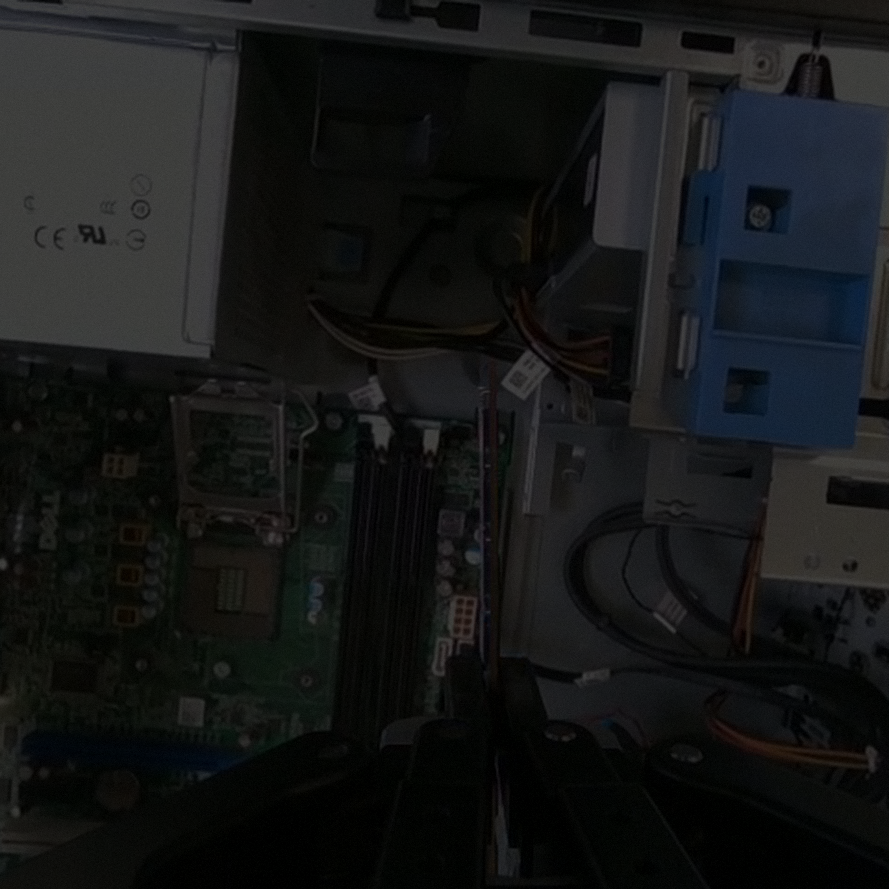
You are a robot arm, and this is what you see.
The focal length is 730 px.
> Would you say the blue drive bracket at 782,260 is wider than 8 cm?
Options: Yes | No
No
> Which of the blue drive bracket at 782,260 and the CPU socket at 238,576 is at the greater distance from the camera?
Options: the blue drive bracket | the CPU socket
the CPU socket
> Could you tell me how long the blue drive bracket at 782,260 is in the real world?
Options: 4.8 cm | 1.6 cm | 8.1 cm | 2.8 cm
8.1 cm
